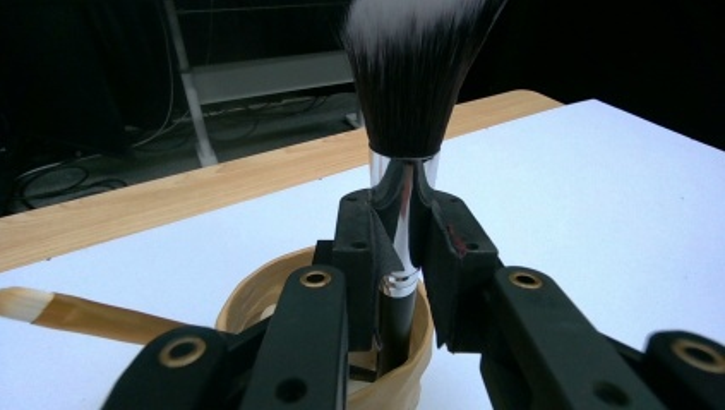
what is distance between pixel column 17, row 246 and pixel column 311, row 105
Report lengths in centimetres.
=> They're about 196 cm apart.
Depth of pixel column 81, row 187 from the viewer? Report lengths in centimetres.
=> 148 cm or so.
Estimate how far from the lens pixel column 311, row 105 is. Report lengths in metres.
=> 2.14 m.
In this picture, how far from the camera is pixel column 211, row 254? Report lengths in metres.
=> It's roughly 0.26 m from the lens.
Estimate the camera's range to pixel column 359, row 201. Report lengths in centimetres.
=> It's 10 cm away.
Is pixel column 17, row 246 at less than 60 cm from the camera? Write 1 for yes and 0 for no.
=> 1
